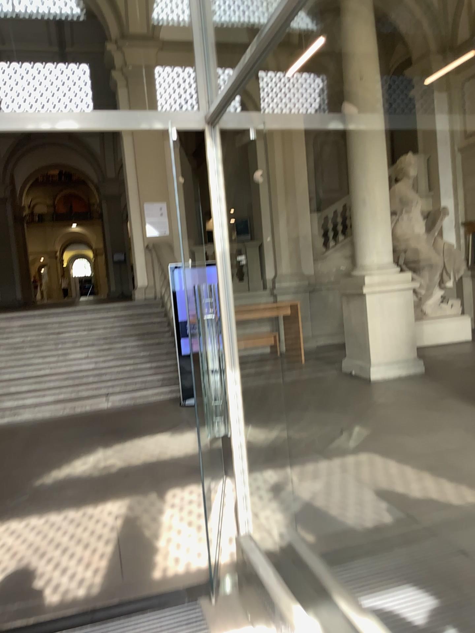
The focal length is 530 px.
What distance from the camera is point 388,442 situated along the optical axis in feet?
15.0

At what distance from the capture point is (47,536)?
333 cm

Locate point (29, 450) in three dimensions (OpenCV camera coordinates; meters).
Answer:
(-1.95, 1.33, 4.97)

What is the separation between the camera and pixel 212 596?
8.70 ft

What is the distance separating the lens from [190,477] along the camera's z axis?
422 cm

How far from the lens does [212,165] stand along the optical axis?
256 centimetres

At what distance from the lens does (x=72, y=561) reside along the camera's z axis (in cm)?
301

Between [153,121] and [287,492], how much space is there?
2.67 m

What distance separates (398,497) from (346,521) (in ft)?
1.61

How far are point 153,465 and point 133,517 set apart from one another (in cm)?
101

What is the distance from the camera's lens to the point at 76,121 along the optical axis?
2443mm

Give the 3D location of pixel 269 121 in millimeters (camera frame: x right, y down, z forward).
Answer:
(158, -894, 2494)

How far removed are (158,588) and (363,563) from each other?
1071mm

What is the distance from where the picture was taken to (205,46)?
2.56m

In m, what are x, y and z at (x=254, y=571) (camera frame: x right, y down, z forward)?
(0.08, 1.07, 2.16)

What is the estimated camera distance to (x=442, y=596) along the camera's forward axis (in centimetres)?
242
